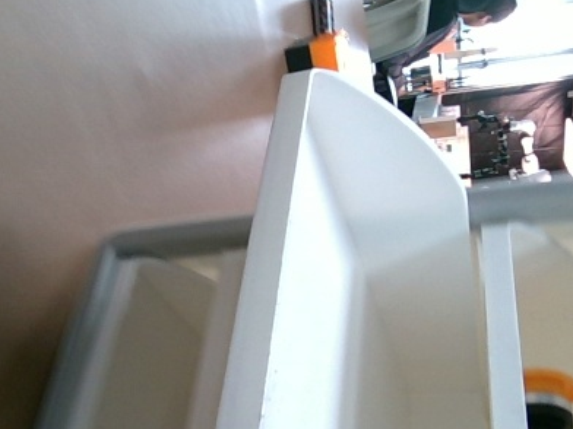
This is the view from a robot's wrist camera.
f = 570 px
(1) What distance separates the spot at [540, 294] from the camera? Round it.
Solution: Roughly 30 cm
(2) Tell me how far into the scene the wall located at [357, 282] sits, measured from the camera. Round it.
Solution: Roughly 29 cm
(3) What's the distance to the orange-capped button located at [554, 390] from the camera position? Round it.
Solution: Roughly 26 cm
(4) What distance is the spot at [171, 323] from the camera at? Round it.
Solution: Roughly 32 cm
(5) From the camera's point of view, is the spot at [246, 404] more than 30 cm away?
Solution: No
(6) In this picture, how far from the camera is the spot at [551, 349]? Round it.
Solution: Roughly 32 cm
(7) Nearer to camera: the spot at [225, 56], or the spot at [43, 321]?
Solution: The spot at [43, 321]
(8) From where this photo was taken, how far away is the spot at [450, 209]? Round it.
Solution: Roughly 27 cm
